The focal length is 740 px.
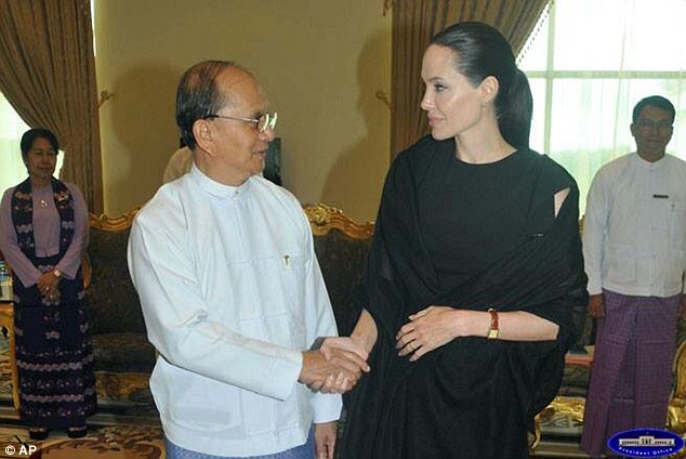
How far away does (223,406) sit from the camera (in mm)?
1608

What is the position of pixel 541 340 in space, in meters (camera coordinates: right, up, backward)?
(0.41, -0.23, -1.53)

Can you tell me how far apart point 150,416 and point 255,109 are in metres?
3.04

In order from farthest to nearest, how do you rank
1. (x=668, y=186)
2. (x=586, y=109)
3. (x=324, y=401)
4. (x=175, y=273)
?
(x=586, y=109) > (x=668, y=186) > (x=324, y=401) > (x=175, y=273)

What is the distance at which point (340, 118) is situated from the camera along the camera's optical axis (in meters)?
6.46

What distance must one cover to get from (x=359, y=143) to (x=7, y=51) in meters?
3.28

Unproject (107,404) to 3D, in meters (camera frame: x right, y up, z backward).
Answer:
(-1.38, -1.03, -4.35)

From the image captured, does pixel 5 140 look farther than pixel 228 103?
Yes

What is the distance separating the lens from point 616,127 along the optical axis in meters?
5.94

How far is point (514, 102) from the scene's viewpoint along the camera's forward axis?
1.54m

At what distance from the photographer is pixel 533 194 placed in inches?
59.7

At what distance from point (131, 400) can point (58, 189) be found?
51.3 inches

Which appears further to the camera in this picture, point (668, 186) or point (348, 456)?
point (668, 186)

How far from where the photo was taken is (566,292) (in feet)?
4.98

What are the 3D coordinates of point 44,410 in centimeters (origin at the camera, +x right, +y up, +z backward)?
(-158, -96, -392)

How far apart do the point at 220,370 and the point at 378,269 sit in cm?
40

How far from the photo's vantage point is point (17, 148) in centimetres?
688

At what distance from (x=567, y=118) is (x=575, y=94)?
199 millimetres

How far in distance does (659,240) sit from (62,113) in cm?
526

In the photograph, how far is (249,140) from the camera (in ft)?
5.32

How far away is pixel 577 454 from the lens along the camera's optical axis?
3768mm

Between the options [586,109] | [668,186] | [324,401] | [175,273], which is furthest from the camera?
[586,109]
